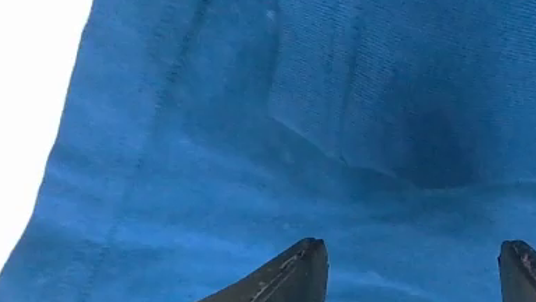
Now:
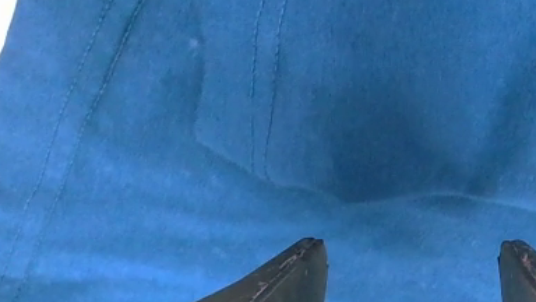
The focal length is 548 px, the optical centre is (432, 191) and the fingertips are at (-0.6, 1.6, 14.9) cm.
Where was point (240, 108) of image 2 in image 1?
[315, 83]
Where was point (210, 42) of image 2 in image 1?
[286, 14]
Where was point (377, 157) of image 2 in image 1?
[457, 140]
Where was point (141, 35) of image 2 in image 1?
[218, 6]
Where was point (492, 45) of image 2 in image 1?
out of view
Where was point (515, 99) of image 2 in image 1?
out of view
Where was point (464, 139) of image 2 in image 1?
out of view
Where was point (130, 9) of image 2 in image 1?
out of view
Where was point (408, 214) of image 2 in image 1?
[486, 200]
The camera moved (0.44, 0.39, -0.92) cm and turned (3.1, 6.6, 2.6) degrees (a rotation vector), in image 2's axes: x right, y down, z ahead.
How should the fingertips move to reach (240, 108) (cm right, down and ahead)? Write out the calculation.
Match in image 1: (315, 83)
Lens distortion: small
Corrected for the turn = (315, 83) rotated by (-3.1, -6.6, -2.6) degrees = (244, 118)
Shift in y = 118 - 108 = 10 px
Pixels from centre = 118 - 191 = -73 px
Depth = (focal length × move down - pixels from centre × move ahead) / shift = (548 × 0.39 - (-73) × (-0.92)) / 10 = (213.72 - 67.16) / 10 = 146.56 / 10 = 14.7 cm
Right of the camera = (x - centre x) × depth / focal length = (240 - 432) × 14.7 / 548 = -5.2 cm
Down from the camera = (y - centre y) × depth / focal length = (108 - 191) × 14.7 / 548 = -2.2 cm
Offset = (right, down, depth) - fingertips = (-5.2, -2.2, 14.7) - (-0.6, 1.6, 14.9) = (-4.6, -3.8, -0.2) cm
Between the fingers? no
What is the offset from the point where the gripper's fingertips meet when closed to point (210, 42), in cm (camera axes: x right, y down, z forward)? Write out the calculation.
Match in image 1: (286, 14)
Lens distortion: small
Corrected for the turn = (286, 14) rotated by (-3.1, -6.6, -2.6) degrees = (211, 48)
Shift in y = 48 - 42 = 6 px, too small to triangulate
Estimated depth ≈ 14.1 cm
Right of the camera = (x - centre x) × depth / focal length = (210 - 432) × 14.1 / 548 = -5.7 cm
Down from the camera = (y - centre y) × depth / focal length = (42 - 191) × 14.1 / 548 = -3.8 cm
Offset = (right, down, depth) - fingertips = (-5.7, -3.8, 14.1) - (-0.6, 1.6, 14.9) = (-5.1, -5.4, -0.8) cm
Between the fingers? no
